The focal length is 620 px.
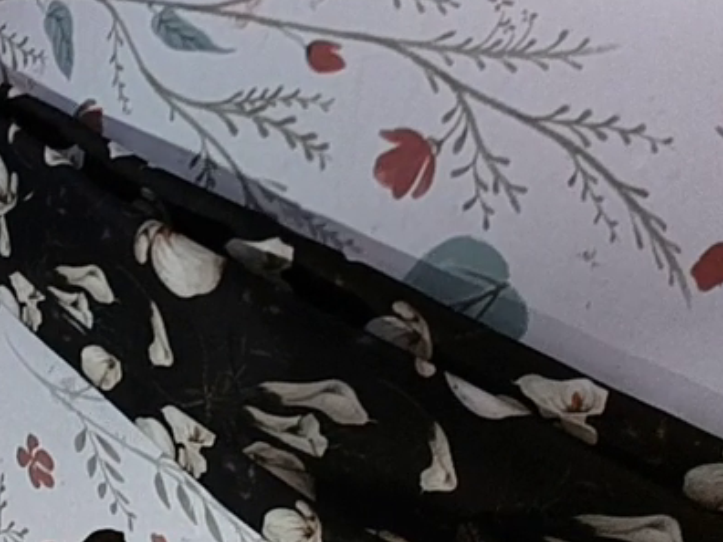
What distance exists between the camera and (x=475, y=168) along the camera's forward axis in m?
0.10

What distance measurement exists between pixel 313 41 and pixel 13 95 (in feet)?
0.28

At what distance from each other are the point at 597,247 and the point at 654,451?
32 mm

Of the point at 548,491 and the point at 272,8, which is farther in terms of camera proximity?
the point at 272,8

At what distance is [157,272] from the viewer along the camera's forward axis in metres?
0.11

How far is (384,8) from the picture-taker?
0.330ft

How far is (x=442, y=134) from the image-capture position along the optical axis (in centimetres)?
9.9

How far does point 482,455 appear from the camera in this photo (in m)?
0.09

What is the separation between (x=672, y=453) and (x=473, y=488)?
3.1cm

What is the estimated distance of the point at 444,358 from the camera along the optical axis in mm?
97

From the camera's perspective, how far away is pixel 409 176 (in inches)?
4.01

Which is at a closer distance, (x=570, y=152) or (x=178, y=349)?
(x=570, y=152)

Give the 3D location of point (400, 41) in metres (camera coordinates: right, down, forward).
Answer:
(0.007, -0.038, 0.100)

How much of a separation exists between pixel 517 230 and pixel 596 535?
0.161ft

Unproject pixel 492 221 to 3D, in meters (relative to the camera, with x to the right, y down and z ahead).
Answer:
(0.021, -0.008, 0.097)

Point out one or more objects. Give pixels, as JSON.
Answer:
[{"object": "tie", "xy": [298, 404]}]

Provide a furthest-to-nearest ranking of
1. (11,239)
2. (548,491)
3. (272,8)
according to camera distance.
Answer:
(11,239)
(272,8)
(548,491)

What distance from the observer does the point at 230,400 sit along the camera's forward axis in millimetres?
111
